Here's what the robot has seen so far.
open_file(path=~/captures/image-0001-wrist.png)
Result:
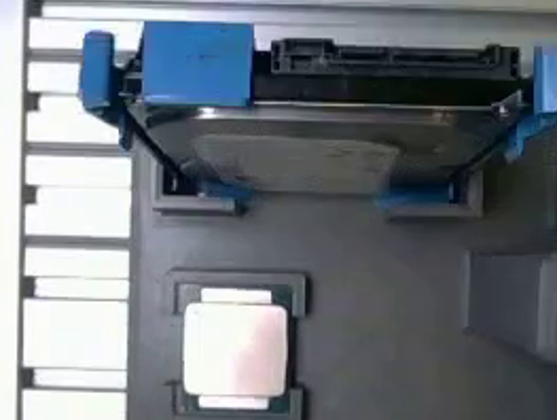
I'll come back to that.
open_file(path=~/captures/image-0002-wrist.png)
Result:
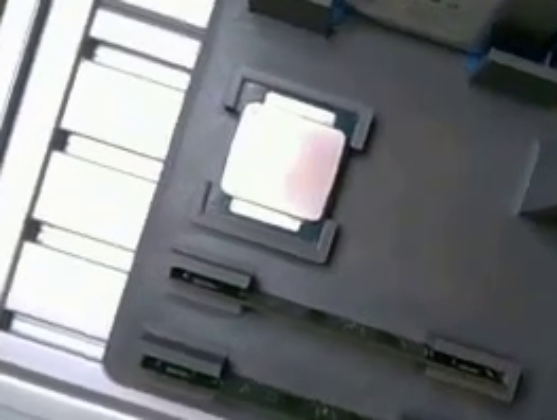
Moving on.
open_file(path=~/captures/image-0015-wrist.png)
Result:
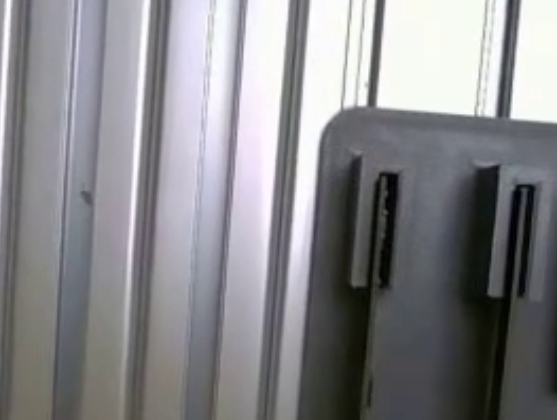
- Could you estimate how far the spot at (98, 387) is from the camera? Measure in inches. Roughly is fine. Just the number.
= 10
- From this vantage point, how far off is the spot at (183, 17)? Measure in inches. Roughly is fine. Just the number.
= 10
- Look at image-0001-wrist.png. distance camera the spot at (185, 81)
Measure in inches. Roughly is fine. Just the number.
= 8
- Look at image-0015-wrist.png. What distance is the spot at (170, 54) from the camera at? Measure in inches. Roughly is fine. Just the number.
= 10
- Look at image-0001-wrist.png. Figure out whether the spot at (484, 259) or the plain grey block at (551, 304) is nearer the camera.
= plain grey block at (551, 304)
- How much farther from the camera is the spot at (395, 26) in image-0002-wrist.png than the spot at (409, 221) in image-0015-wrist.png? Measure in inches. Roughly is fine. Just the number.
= 4
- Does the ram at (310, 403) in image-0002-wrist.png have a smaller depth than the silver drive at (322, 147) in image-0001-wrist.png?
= no
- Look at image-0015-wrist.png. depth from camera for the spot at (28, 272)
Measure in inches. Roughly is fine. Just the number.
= 10
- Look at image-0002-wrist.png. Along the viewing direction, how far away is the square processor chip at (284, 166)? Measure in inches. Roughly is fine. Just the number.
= 13
